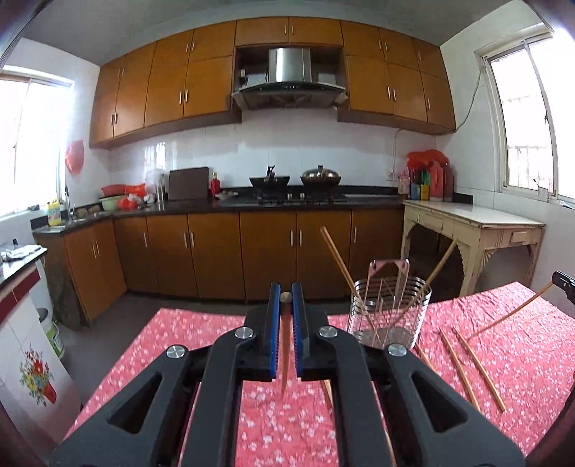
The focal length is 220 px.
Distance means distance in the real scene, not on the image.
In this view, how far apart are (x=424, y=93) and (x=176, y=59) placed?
2.202m

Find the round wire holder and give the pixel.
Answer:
[390, 313]

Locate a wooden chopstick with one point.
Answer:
(285, 348)

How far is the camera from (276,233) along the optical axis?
58.35 inches

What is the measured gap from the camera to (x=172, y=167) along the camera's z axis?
1905mm

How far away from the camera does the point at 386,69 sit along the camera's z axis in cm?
135.4

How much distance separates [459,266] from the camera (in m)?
1.078

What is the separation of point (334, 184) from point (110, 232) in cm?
187.3

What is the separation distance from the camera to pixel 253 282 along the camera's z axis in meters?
1.577

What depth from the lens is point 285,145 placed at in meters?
1.878

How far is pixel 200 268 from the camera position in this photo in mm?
1539

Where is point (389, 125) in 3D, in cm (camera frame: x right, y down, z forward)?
(96.7, -102.9, 176.7)

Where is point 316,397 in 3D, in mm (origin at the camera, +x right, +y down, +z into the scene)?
(44, 250, 269)

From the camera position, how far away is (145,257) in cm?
151.8

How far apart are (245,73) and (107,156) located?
5.837 ft

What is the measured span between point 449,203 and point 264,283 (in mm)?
1508

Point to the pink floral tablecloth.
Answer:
[200,342]

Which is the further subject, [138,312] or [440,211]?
[138,312]

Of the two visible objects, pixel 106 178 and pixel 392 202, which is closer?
pixel 392 202
